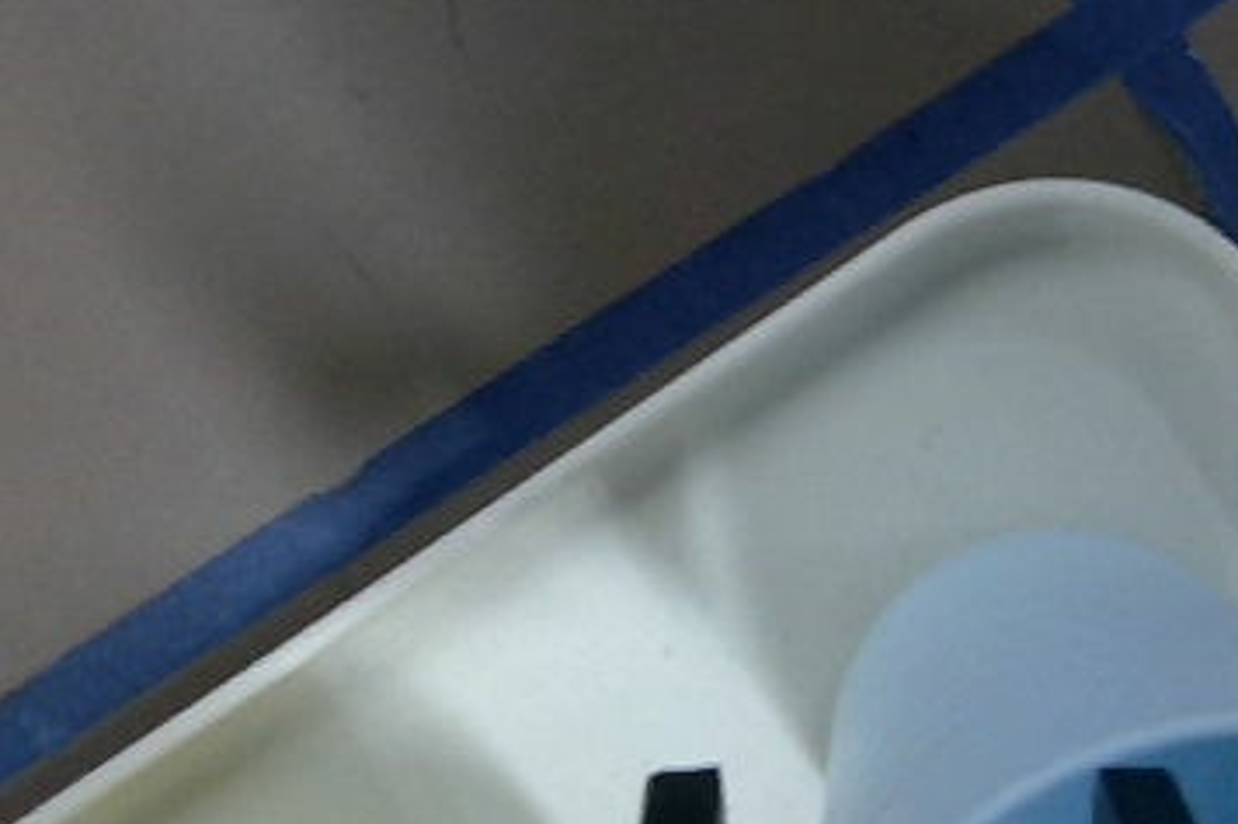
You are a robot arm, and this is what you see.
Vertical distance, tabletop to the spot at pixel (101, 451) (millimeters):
0
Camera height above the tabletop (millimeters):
203
